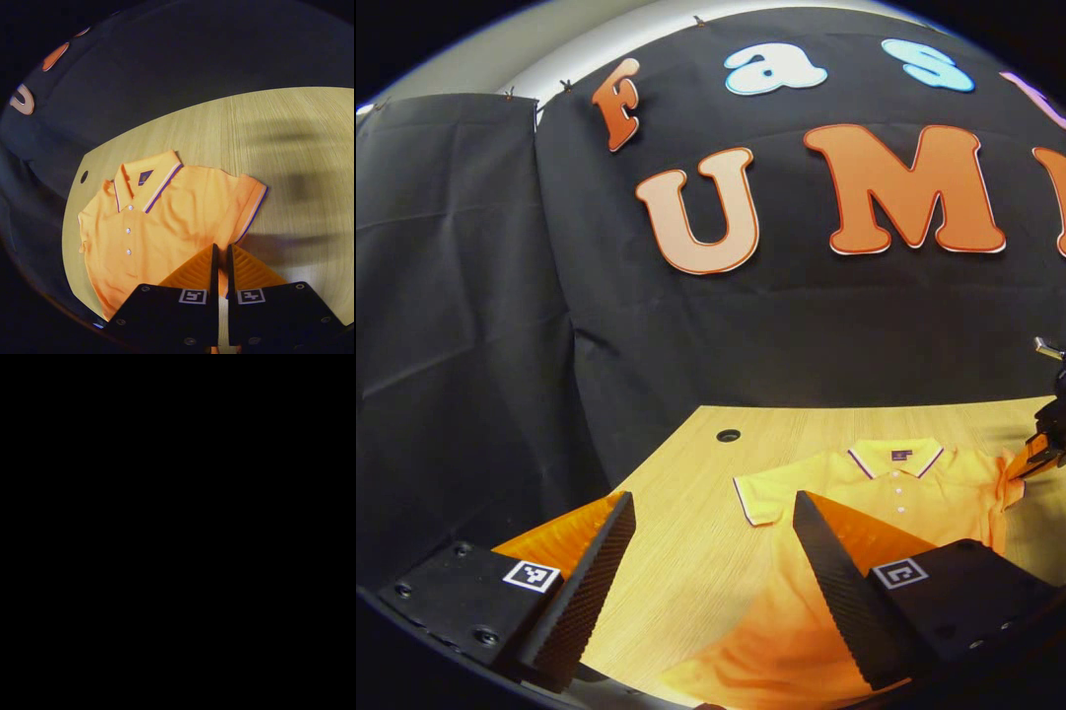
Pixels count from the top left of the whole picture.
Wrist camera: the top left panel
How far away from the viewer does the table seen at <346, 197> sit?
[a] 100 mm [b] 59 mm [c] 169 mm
a

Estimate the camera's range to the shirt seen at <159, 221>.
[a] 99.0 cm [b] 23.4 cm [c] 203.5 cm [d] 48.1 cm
b

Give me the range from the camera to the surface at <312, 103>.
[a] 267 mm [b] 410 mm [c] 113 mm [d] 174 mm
d

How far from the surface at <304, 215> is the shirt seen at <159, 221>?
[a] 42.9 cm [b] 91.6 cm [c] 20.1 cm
c

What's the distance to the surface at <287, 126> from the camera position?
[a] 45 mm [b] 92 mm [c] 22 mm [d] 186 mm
d

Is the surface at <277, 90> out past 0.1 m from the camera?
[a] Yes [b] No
a

